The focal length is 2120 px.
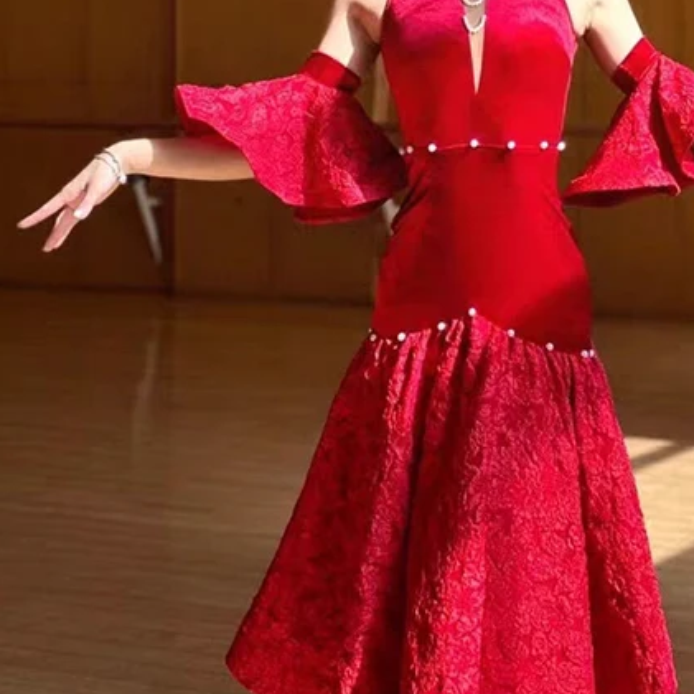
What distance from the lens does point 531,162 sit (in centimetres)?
256

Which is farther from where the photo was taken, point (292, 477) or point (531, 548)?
point (292, 477)

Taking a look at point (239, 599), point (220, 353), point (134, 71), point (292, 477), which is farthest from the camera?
point (134, 71)

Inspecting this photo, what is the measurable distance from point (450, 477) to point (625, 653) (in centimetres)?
31

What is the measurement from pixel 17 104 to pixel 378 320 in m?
10.2

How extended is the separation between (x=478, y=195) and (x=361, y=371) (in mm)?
260

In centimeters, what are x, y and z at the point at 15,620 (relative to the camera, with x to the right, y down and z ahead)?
(-71, 59, 465)

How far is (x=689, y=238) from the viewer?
1063 centimetres

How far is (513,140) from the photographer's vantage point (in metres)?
2.54

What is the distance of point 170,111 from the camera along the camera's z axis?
11936mm

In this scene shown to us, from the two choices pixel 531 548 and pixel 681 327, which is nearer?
pixel 531 548

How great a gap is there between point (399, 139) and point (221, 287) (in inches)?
61.1

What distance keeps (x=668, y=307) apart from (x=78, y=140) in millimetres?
3693

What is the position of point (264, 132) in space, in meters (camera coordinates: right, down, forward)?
(-0.10, -0.27, 2.65)

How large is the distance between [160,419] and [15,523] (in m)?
1.82

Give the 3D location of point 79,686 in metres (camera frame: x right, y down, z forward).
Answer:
(-0.51, 0.65, 4.10)

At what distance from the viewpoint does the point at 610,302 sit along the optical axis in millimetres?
10921

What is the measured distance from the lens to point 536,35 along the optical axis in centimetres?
252

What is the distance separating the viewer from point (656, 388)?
8284 millimetres

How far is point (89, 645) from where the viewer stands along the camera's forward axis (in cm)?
441

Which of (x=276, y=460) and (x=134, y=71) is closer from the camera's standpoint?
(x=276, y=460)

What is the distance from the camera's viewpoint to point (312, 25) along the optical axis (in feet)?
37.3

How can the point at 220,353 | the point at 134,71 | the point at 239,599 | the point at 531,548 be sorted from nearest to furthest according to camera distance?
the point at 531,548 → the point at 239,599 → the point at 220,353 → the point at 134,71
